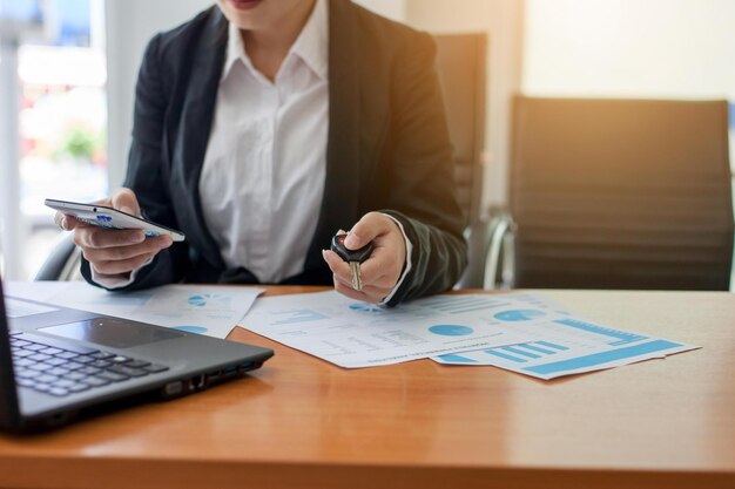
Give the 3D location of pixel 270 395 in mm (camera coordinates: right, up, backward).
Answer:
(-81, -126, -618)

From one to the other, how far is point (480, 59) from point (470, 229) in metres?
0.43

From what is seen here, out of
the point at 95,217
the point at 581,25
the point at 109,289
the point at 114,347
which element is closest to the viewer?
the point at 114,347

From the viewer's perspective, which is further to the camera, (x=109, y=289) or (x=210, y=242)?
(x=210, y=242)

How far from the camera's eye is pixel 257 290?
1.06 m

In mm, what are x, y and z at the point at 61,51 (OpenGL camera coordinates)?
(-1071, 678, -2602)

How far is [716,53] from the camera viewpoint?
3061mm

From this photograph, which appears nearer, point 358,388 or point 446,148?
point 358,388

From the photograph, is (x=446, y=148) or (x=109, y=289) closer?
(x=109, y=289)

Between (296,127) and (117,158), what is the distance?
1433 millimetres

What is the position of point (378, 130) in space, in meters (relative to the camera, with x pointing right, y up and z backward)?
(0.02, 0.19, -1.24)

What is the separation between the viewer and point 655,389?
2.15 ft

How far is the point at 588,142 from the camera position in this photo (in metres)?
1.77

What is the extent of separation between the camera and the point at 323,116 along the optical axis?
1254 millimetres

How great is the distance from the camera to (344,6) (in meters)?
1.27

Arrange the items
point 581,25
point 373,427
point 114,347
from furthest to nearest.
point 581,25 > point 114,347 > point 373,427

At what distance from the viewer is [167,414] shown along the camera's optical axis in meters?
0.56

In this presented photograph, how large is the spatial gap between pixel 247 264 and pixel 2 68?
1552 mm

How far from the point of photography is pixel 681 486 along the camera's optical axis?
483 millimetres

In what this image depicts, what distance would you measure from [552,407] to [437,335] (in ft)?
0.79

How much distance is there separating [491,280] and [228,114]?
0.75 m

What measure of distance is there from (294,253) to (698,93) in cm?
245

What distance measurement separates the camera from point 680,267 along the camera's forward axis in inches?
69.0
